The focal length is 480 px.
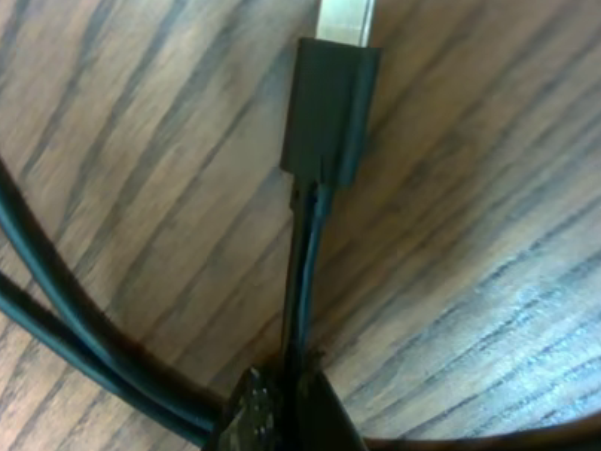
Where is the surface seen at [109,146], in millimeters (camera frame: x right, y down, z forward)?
(-34, -14, 84)

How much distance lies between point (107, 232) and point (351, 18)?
5.8 centimetres

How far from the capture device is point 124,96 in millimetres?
81

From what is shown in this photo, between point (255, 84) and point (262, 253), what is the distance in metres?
0.030

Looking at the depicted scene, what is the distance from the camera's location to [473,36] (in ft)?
0.230

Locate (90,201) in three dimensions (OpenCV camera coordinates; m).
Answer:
(-0.039, -0.004, 0.089)

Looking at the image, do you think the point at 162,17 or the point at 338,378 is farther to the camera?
the point at 338,378

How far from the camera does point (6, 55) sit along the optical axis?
0.081 meters

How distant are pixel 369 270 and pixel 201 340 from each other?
0.037 metres

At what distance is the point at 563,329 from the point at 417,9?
60 mm

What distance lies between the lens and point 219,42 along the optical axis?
75 millimetres

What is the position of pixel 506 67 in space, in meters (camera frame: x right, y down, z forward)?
(0.031, -0.023, 0.071)

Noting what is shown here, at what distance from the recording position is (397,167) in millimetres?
79

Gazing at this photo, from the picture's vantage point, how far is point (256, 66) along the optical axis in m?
0.076

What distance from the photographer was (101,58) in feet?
0.258

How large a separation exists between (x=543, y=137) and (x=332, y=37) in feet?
0.118

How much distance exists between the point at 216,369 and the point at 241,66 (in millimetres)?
59

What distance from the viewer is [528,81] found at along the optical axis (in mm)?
72

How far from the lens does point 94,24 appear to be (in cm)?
7.7
